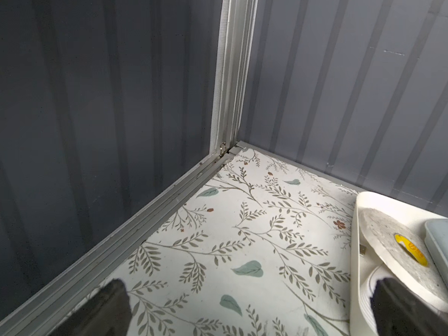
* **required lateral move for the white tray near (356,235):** right
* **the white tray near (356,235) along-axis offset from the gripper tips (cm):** 14
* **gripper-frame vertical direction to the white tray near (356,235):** down
